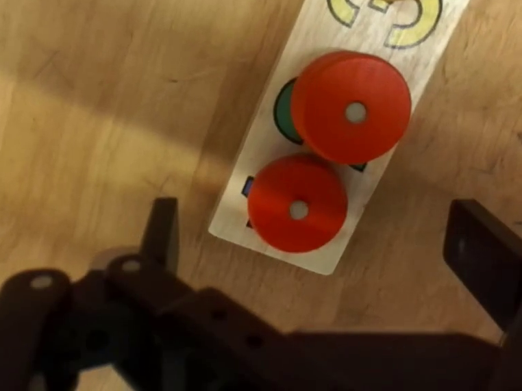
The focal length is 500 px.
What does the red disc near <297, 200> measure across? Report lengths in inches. About 1.4 inches.
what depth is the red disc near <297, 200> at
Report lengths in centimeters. About 18.0 centimeters.
